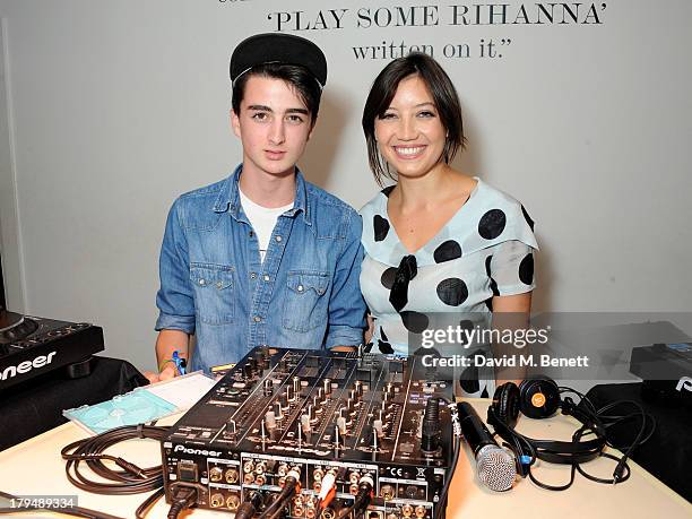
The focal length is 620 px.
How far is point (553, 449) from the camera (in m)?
1.206
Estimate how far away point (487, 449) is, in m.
1.010
